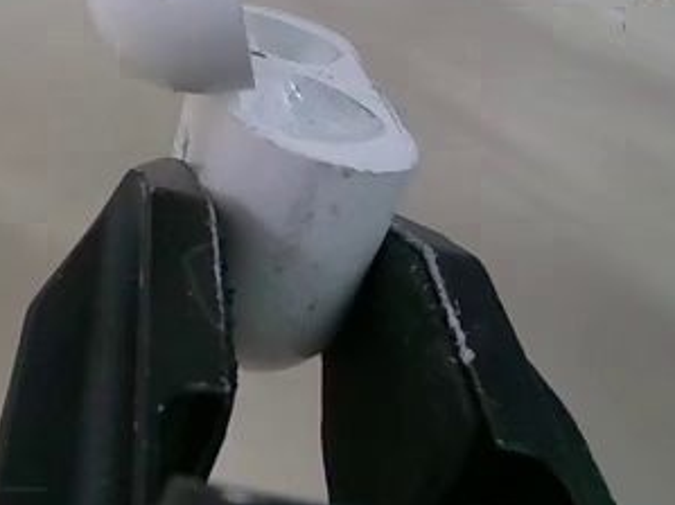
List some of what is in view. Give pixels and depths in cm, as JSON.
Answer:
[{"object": "earbud case", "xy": [292, 188], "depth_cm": 7.6}]

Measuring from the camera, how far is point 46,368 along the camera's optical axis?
64mm

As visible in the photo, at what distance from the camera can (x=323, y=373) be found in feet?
0.288

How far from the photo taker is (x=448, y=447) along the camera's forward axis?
6.8 centimetres

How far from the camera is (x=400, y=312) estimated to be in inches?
3.02

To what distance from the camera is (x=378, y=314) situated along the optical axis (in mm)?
80

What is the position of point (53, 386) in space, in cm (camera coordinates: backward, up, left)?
(-6.3, -1.0, 2.1)

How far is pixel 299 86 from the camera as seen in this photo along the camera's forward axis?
8.4 cm

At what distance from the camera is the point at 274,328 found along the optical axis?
0.272 feet

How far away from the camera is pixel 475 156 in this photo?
29.6cm

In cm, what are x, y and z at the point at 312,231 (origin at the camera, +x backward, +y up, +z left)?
(-7.8, 0.2, 0.2)

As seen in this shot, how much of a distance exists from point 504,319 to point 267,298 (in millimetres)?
21

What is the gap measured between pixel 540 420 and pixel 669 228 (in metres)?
0.273

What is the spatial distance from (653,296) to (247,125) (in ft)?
0.756
